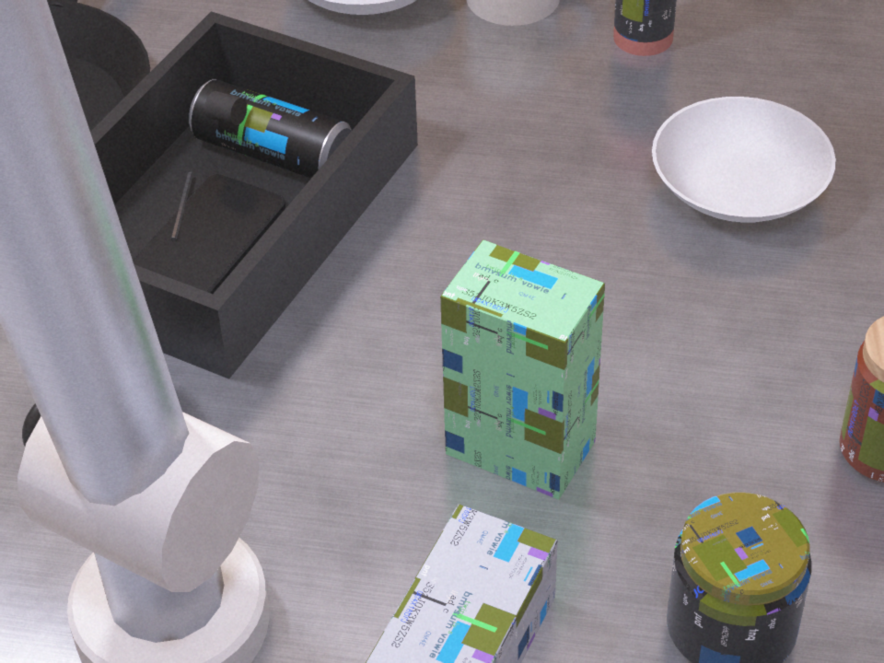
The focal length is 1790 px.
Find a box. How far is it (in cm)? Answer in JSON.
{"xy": [521, 366], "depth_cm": 118.6}
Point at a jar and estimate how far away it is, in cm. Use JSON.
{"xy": [738, 581], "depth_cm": 110.1}
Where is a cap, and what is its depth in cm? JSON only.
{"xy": [226, 108], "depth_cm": 146.2}
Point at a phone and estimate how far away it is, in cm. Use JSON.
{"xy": [212, 232], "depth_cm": 144.7}
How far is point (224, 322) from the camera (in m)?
1.314
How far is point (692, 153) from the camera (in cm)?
150.3
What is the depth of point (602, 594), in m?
1.212
